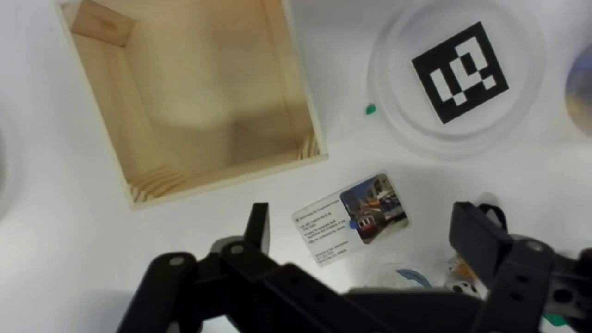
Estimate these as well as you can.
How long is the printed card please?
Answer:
0.085 metres
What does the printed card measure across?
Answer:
0.051 metres
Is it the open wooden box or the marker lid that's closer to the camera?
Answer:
the open wooden box
